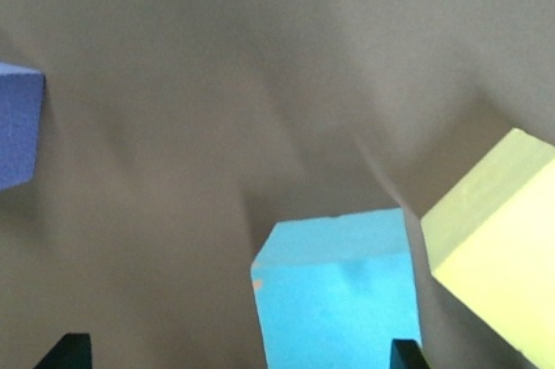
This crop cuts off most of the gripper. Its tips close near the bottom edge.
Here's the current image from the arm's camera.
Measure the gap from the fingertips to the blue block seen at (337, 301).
about 4.8 centimetres
